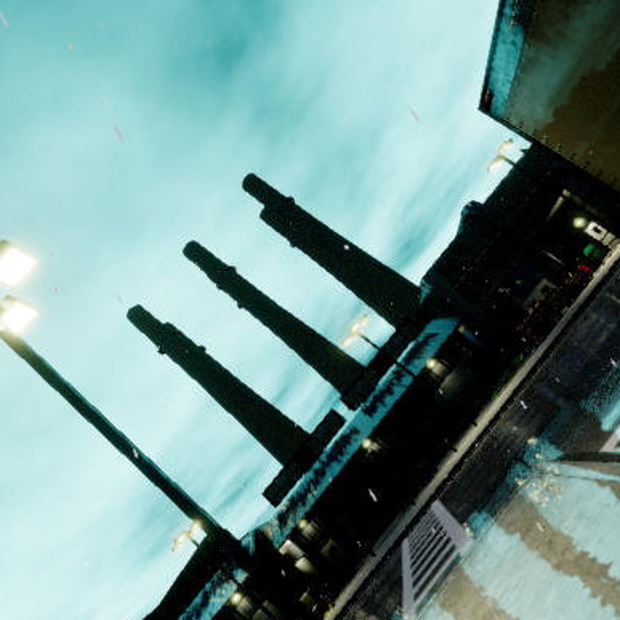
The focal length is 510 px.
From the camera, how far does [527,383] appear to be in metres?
25.6

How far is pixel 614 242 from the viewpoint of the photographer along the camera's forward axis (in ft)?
112

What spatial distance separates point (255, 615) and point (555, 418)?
1321 inches

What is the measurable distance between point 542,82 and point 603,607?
15.9ft

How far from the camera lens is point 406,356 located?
4685 cm

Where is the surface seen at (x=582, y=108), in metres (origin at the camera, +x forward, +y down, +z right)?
(3.51, -1.35, 1.86)

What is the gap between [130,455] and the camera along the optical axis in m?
8.03

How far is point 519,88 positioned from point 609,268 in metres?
27.8

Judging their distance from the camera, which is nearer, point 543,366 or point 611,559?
point 611,559

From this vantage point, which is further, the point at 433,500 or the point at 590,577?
the point at 433,500

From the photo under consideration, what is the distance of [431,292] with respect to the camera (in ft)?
142

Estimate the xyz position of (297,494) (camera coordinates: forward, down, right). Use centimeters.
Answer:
(4433, 1658, -102)

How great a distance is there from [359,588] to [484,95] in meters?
26.0

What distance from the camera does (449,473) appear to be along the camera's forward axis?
25.5m

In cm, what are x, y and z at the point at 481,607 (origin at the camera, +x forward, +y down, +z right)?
(762, 481, 277)

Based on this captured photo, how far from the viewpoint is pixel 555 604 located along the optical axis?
5.59 m

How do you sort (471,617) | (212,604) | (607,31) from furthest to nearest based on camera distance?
(212,604)
(471,617)
(607,31)

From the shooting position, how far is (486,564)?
9.02m

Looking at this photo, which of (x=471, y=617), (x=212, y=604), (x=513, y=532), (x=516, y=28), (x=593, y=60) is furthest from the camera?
(x=212, y=604)

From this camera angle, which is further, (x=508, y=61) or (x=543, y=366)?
(x=543, y=366)

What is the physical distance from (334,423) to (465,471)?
91.5 feet

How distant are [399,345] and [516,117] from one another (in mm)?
47837

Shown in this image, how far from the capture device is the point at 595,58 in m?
3.14
